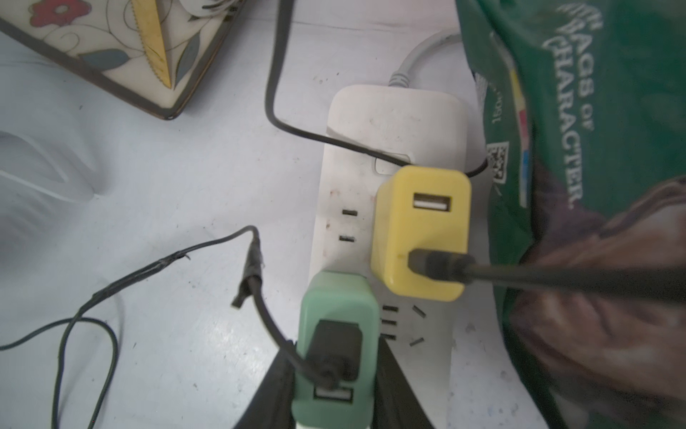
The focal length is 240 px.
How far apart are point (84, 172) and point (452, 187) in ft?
0.745

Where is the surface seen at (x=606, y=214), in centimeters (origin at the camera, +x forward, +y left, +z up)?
(7.1, -8.0, 0.0)

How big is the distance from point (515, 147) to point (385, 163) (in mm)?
67

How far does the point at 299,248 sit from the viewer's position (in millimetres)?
151

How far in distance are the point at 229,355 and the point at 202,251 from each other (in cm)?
6.2

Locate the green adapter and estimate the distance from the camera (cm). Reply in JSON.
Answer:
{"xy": [337, 301], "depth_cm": 7.8}

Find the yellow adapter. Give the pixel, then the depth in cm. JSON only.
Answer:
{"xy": [418, 230], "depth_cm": 8.2}

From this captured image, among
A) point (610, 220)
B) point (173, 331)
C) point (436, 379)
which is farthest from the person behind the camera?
point (173, 331)

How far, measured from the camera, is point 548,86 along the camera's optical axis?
0.251 feet

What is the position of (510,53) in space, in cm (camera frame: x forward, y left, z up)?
(8.4, -6.1, 5.2)

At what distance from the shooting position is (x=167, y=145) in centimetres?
16.2

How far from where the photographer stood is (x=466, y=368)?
0.141 metres

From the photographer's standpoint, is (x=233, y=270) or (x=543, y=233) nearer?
(x=543, y=233)

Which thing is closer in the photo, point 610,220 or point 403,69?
point 610,220

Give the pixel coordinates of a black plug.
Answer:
[336,345]

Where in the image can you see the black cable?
[265, 318]

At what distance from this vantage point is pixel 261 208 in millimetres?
155

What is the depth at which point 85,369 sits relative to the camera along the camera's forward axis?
151mm

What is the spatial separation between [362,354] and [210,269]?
0.388 feet

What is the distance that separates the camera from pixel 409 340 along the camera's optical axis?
4.88 inches

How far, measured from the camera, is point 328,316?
3.06 inches
